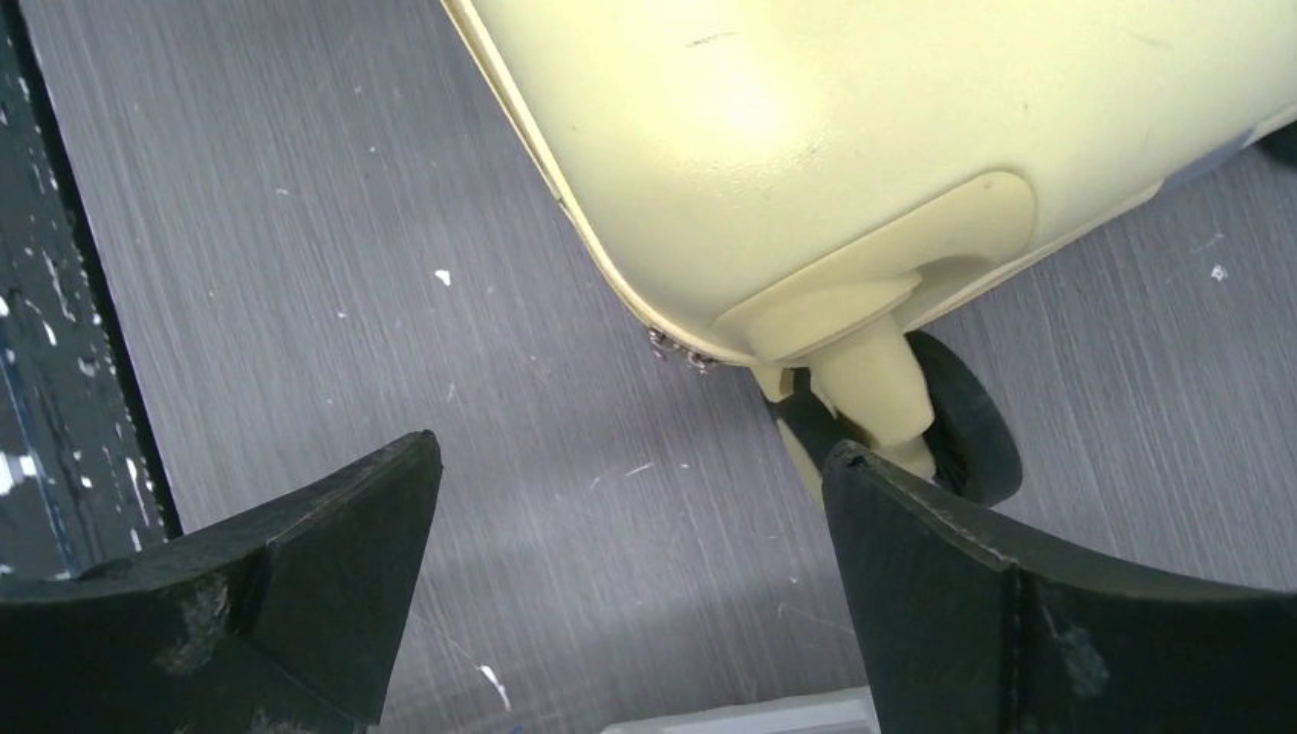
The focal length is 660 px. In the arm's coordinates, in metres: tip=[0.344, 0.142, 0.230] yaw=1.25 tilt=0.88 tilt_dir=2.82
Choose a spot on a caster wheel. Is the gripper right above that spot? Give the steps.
Caster wheel: pixel (970, 436)
Where the gripper would land: (633, 410)
Offset right in the image ≈ 0.084 m
Offset up in the image ≈ 0.003 m
Image right, in the arm's axes = (cos(yaw), sin(yaw)) = (cos(1.25), sin(1.25)) = (0.315, 0.949)
Image up, in the arm's axes = (-sin(yaw), cos(yaw)) = (-0.949, 0.315)
Move = offset right · image right + offset up · image up = 0.084 · (0.315, 0.949) + 0.003 · (-0.949, 0.315) = (0.024, 0.081) m
Goal = tip + move = (0.344, 0.142) + (0.024, 0.081) = (0.368, 0.223) m
Length of the move = √(0.024² + 0.081²) = 0.084 m
Lined up (within 0.02 m)? 0.084 ≥ 0.02, so no
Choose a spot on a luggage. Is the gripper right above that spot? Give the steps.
Luggage: pixel (817, 161)
Where the gripper would land: (633, 410)
Offset right in the image ≈ 0.039 m
Offset up in the image ≈ 0.061 m
Image right, in the arm's axes = (cos(yaw), sin(yaw)) = (cos(1.25), sin(1.25)) = (0.315, 0.949)
Image up, in the arm's axes = (-sin(yaw), cos(yaw)) = (-0.949, 0.315)
Move = offset right · image right + offset up · image up = 0.039 · (0.315, 0.949) + 0.061 · (-0.949, 0.315) = (-0.046, 0.056) m
Goal = tip + move = (0.344, 0.142) + (-0.046, 0.056) = (0.298, 0.198) m
Length of the move = √((-0.046)² + 0.056²) = 0.072 m
Lined up (within 0.02 m)? 0.072 ≥ 0.02, so no
